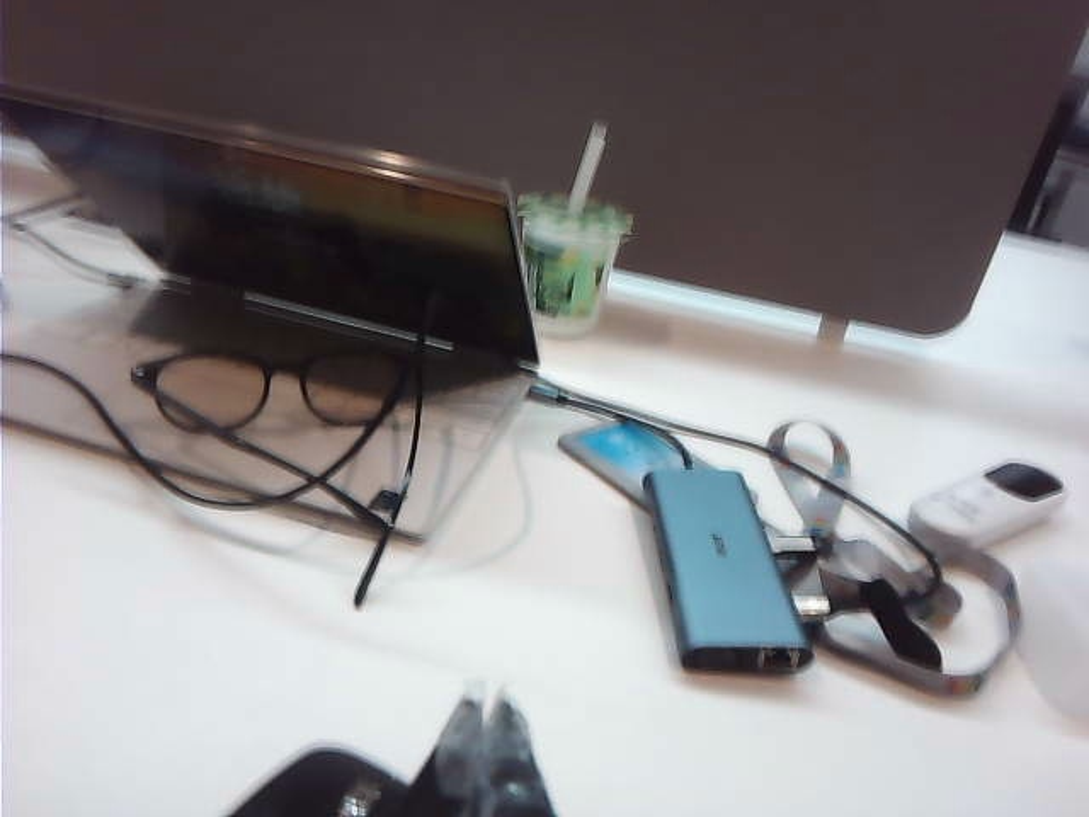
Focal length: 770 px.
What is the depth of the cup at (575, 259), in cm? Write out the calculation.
Actual span: about 9.4 cm
Endpoints: (575, 213), (575, 334)
Apparent span = 334 - 213 = 121 px
Distance from the camera = focal length * actual span / apparent span = 770 * 9.4 / 121 = 59.8 cm
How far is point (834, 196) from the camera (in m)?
0.652
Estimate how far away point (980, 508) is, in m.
0.440
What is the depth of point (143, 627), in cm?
30.2
